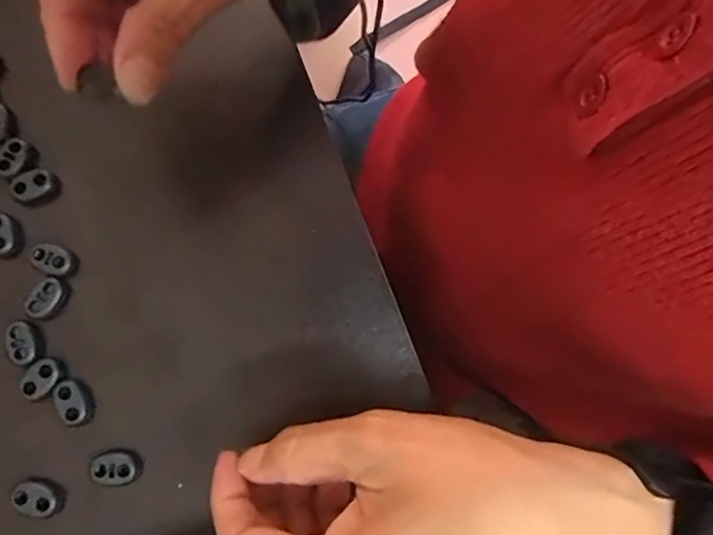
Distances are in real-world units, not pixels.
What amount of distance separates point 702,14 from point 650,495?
0.136 m

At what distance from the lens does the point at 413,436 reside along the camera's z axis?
183 mm

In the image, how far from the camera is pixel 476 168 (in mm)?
248

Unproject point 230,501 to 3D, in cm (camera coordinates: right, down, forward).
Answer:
(-4.5, 8.2, 19.8)

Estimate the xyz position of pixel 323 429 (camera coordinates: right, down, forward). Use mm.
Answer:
(-12, 56, 196)

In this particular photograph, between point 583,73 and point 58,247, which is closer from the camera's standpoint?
point 583,73

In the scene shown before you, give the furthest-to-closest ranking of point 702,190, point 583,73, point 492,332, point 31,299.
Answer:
point 492,332 → point 31,299 → point 583,73 → point 702,190

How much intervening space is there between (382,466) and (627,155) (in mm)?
120

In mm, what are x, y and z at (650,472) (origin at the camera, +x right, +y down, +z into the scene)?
(95, 66, 190)

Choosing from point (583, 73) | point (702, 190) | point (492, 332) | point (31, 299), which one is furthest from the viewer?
point (492, 332)

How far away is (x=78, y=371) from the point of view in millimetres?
264

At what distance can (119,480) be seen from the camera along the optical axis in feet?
0.819

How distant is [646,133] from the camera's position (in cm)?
16.6

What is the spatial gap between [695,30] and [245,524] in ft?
0.638

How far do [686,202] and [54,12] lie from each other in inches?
7.81

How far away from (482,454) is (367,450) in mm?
36

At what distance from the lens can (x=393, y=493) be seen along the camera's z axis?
17.7cm

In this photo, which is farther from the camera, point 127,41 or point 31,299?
point 31,299

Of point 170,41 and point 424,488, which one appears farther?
point 170,41

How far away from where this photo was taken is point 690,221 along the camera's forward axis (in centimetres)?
15.9

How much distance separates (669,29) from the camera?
6.13 inches

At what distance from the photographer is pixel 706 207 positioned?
15.6 centimetres

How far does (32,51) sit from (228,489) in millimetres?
257
